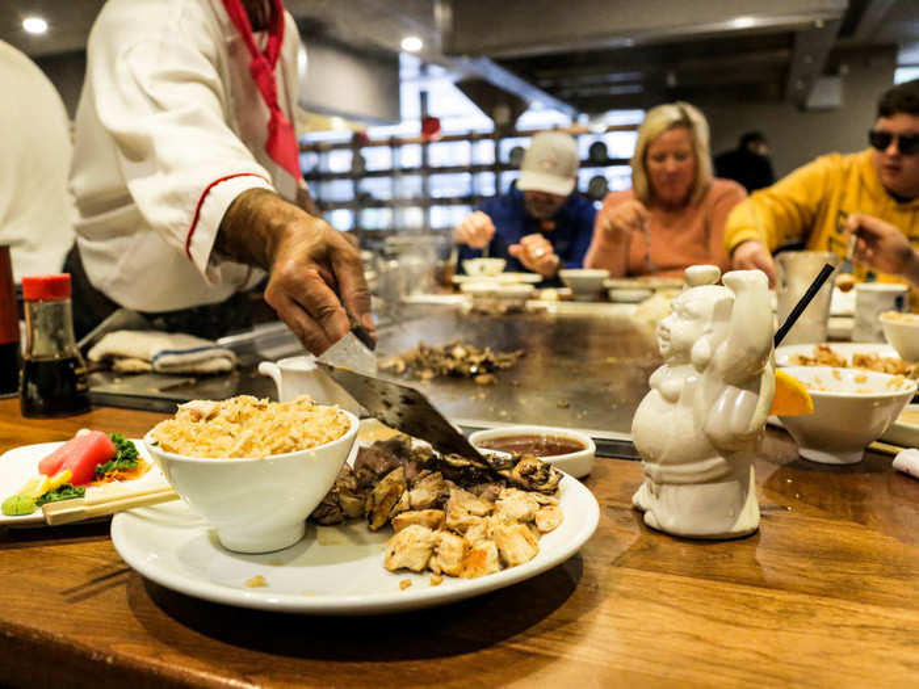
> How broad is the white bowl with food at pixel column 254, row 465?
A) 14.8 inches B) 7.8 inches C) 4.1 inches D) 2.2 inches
C) 4.1 inches
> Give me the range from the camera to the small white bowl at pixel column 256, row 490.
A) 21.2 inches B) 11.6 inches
A) 21.2 inches
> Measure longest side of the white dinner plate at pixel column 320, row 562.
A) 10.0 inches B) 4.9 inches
A) 10.0 inches
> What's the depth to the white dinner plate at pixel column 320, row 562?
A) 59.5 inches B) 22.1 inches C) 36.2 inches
B) 22.1 inches
